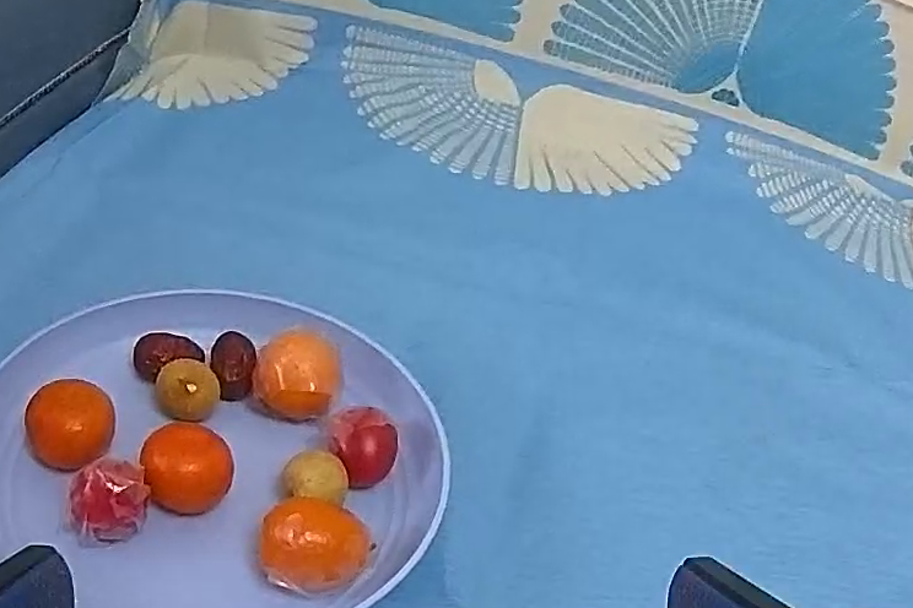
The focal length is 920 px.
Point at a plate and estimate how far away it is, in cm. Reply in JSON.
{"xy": [184, 587], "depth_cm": 33.3}
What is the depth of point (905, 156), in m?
0.64
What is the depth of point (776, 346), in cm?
48.7
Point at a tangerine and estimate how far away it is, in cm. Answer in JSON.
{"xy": [69, 416], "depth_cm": 35.9}
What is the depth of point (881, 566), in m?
0.37
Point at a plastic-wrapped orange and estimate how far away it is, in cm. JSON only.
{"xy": [314, 543], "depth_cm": 32.9}
